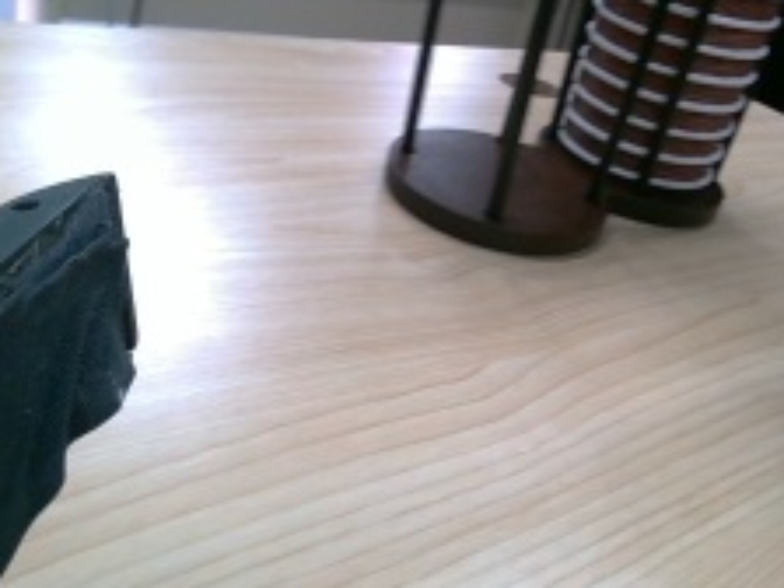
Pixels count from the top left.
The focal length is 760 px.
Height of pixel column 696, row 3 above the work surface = 11 cm
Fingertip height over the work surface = 10 cm
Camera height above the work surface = 15 cm
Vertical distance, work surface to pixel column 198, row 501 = 0 cm
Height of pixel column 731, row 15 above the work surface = 11 cm
